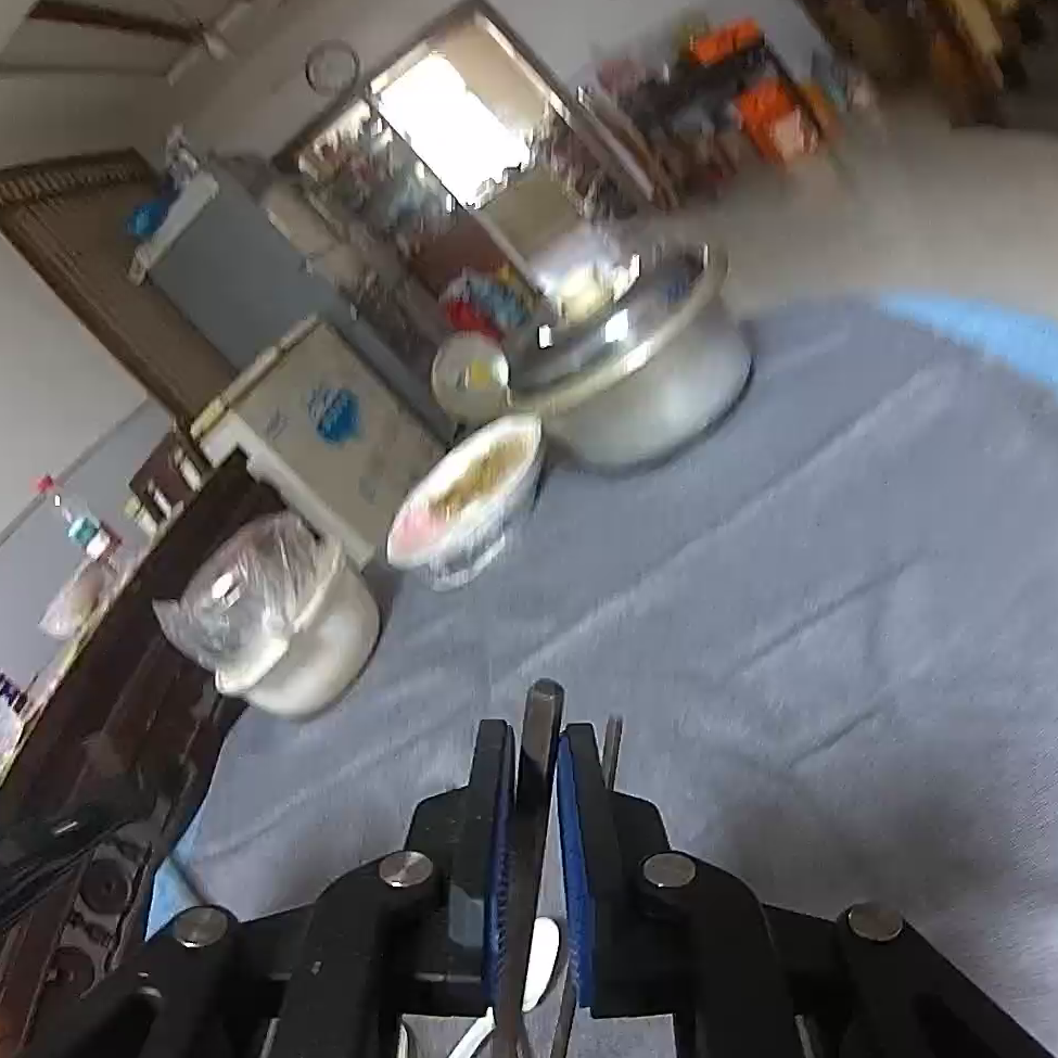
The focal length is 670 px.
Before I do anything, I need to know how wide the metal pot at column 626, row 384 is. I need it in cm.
I'd say 11.8 centimetres.
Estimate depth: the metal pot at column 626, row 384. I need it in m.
Maybe 0.455 metres.
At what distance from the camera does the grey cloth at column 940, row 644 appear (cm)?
About 24.6 centimetres from the camera.
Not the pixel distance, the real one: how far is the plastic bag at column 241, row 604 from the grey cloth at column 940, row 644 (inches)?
Roughly 20.2 inches.
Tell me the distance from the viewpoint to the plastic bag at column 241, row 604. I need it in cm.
Depth: 53.7 centimetres.
